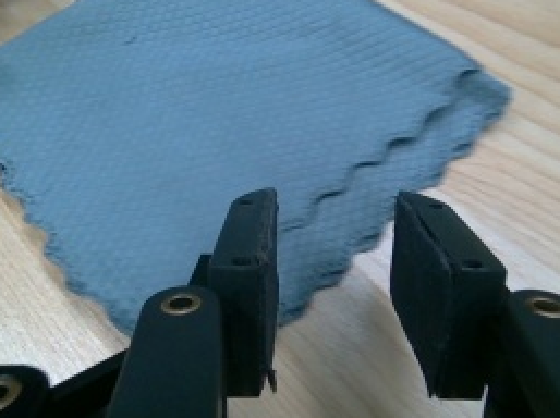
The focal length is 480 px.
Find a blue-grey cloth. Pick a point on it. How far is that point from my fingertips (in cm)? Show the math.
Where the fingertips would meet: at (335, 242), depth ≈ 11.2 cm
Blue-grey cloth: at (223, 79), depth ≈ 15.4 cm
Forward = object depth − fingertip depth = 15.4 − 11.2 = 4.2 cm
Right of the fingertips ≈ -3.3 cm
Down from the fingertips ≈ -5.1 cm
Straight-line distance = √(forward² + right² + down²) = √(4.2² + (-3.3)² + (-5.1)²) = 7.4 cm
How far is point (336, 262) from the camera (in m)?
0.12
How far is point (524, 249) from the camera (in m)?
0.12
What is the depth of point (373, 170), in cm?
13.5
